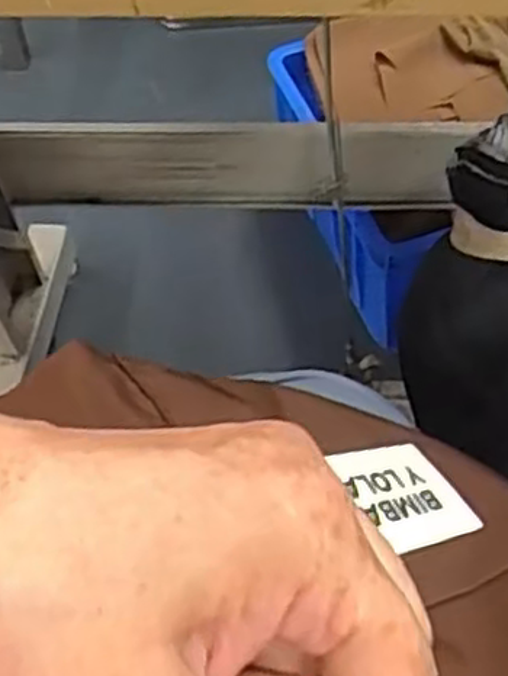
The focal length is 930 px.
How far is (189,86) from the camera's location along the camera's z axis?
1.493 m

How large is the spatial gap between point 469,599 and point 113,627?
17.6 centimetres

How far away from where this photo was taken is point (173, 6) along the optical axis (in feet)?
1.057

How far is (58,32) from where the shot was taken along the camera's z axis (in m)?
1.412

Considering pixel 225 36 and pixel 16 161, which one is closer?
pixel 16 161

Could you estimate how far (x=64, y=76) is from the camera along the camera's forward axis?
4.910ft

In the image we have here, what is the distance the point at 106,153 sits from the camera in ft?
3.016

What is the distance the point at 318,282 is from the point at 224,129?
422 millimetres

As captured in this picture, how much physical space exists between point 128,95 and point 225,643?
1434mm

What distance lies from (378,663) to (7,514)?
0.075 meters

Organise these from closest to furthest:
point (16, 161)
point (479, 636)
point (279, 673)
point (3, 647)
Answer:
point (3, 647) < point (279, 673) < point (479, 636) < point (16, 161)

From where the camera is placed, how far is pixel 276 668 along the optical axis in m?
0.208

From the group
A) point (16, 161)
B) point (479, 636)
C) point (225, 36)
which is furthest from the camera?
point (225, 36)

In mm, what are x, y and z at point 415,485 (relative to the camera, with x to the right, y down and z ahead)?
(58, 52, 336)

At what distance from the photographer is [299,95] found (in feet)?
3.708

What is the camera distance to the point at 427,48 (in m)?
1.027

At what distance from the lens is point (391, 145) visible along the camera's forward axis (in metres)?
0.860

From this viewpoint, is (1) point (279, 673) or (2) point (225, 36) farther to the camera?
(2) point (225, 36)

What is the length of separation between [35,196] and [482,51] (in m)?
0.520

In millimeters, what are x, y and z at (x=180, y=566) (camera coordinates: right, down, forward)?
(-13, 40, 167)

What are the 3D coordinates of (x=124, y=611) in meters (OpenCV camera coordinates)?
(-0.022, 0.046, 0.162)

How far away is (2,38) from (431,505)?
1314 millimetres

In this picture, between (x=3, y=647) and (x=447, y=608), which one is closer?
(x=3, y=647)
